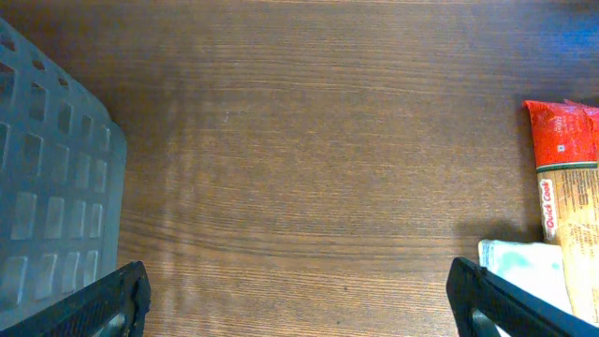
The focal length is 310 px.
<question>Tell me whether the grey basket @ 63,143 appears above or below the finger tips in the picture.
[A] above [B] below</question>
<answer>A</answer>
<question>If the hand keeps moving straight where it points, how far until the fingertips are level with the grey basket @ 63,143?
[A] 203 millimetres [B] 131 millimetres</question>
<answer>B</answer>
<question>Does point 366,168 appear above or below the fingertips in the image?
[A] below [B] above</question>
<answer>B</answer>
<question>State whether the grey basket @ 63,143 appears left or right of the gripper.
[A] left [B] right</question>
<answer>A</answer>
